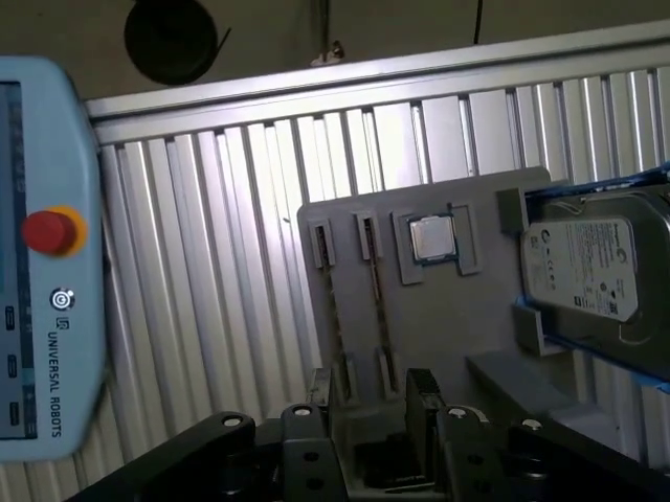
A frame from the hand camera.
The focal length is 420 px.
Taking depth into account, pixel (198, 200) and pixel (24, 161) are 120 mm apart.
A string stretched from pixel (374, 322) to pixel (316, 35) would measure 1011 mm.
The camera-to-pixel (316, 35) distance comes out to 1105 mm.
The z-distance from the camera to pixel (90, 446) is 337 mm.
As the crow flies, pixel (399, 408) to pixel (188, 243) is 217 mm.
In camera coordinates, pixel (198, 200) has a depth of 329 mm.
